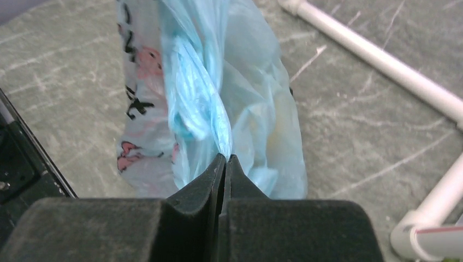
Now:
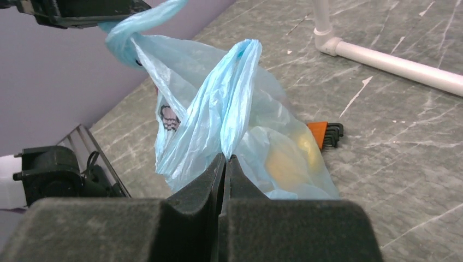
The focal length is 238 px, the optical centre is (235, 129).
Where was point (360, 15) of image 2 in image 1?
out of view
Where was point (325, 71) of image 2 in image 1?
[283, 31]
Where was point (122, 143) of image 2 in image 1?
[24, 70]
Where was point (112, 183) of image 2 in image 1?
[9, 120]
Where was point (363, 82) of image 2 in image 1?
[317, 50]
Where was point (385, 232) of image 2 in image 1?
[313, 195]
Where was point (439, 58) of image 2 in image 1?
[385, 41]
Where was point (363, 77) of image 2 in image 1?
[318, 45]
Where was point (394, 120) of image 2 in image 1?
[338, 94]
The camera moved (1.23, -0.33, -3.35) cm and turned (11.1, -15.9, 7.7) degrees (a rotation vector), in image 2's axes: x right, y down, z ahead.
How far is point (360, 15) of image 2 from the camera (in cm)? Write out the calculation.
Match in image 1: out of view, so can't triangulate
Depth by eye: about 50.3 cm
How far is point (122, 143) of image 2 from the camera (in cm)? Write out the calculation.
Match in image 1: (24, 70)
Lens distortion: small
Corrected for the turn = (24, 70) rotated by (-11.1, 15.9, -7.7) degrees = (121, 143)
Disparity in x = 121 - 122 = -1 px, too small to triangulate
Depth by eye: about 53.7 cm
